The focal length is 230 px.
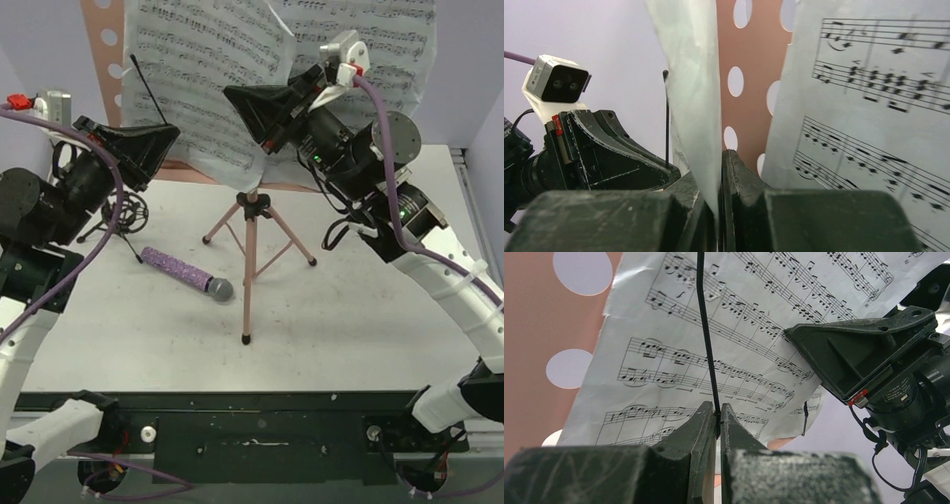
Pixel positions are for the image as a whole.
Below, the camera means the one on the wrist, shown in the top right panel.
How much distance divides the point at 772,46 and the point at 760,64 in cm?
1.3

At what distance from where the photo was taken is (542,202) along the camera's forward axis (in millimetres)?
32

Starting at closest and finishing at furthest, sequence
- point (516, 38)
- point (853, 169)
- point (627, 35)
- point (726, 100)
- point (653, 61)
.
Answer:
point (853, 169)
point (726, 100)
point (516, 38)
point (627, 35)
point (653, 61)

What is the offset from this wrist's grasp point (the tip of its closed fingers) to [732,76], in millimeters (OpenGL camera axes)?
(8, 52, -8)

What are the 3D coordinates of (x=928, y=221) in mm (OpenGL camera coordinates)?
(60, -29, -67)

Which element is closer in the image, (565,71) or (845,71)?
(845,71)

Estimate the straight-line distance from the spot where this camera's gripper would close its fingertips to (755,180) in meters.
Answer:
0.061

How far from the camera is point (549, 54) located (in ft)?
1.663

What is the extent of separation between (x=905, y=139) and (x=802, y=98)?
43 mm

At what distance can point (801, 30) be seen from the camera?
9.7 cm

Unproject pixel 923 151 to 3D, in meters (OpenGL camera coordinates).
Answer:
(0.058, -0.008, -0.066)

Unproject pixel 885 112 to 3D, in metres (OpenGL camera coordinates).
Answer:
(0.052, 0.004, -0.073)

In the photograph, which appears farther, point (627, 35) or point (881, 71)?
point (627, 35)

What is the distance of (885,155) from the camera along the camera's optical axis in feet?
0.246

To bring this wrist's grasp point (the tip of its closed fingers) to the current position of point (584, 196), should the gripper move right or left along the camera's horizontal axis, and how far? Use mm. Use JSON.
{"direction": "left", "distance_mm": 17}

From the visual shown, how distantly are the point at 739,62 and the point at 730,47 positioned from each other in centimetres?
1.6

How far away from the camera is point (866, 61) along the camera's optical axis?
0.075m

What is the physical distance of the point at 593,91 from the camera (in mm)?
576

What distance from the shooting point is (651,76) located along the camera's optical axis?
64.8cm

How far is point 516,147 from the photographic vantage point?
245 millimetres

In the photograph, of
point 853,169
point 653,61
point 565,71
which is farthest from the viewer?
point 653,61

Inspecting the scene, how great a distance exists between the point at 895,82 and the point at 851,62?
1.6 cm

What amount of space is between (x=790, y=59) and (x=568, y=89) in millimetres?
247

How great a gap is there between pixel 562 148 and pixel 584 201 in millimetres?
230

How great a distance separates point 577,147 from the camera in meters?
0.216

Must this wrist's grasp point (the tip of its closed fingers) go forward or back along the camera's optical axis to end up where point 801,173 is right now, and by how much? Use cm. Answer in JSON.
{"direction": "back", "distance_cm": 4.0}

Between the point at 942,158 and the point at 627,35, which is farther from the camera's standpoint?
the point at 627,35
